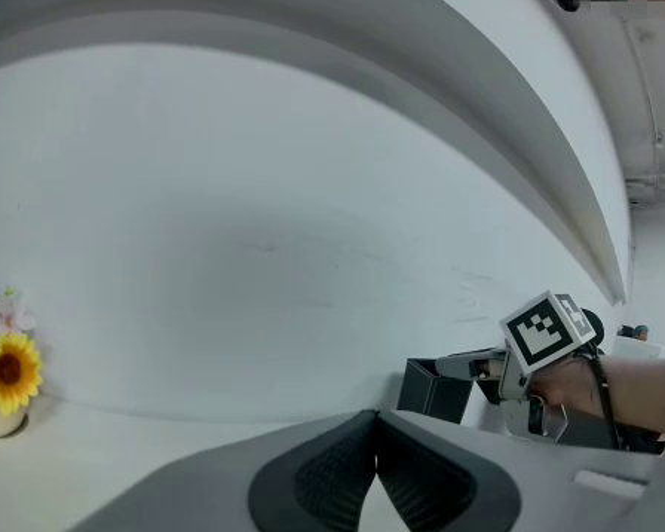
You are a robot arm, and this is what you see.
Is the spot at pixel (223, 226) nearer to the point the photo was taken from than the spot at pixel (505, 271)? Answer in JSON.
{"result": true}
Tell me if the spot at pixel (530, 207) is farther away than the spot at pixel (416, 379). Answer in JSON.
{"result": true}
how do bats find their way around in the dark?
most bats use echolocation, making high-pitched sounds and listening for the echoes.
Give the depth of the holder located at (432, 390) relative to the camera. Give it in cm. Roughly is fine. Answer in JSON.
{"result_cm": 28}
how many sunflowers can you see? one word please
one
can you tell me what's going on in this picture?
a gripper's dark jaws point into a mostly bare white space, with flowers on the left and a person's arm on the right holding a device with a black and white marker cube next to a dark box.
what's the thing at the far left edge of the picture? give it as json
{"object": "yellow sunflower in a pot with a pink flower"}
